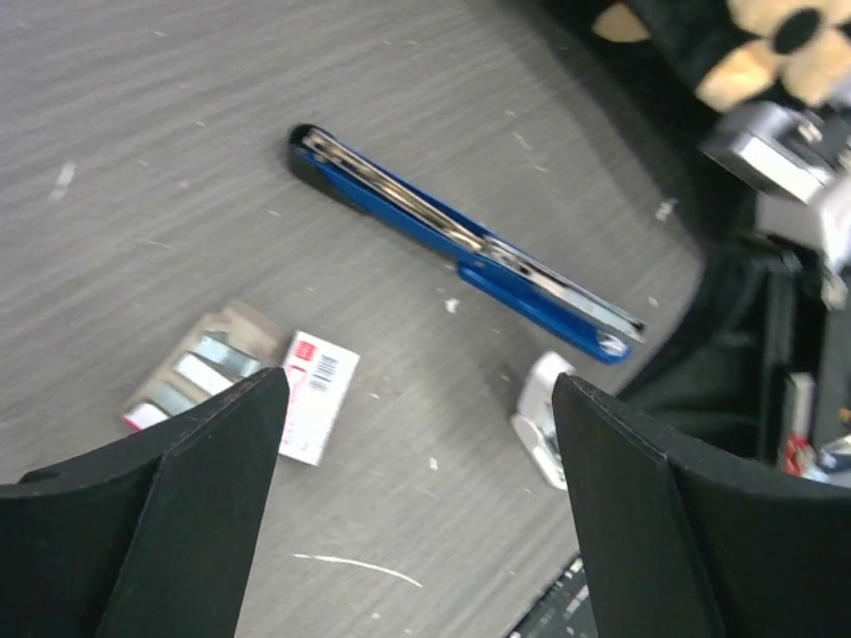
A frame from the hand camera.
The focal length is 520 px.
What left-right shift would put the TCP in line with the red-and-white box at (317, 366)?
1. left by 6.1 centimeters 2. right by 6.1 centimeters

1. left by 6.1 centimeters

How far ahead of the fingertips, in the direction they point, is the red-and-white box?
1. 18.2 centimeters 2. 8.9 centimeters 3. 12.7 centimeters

2. 8.9 centimeters

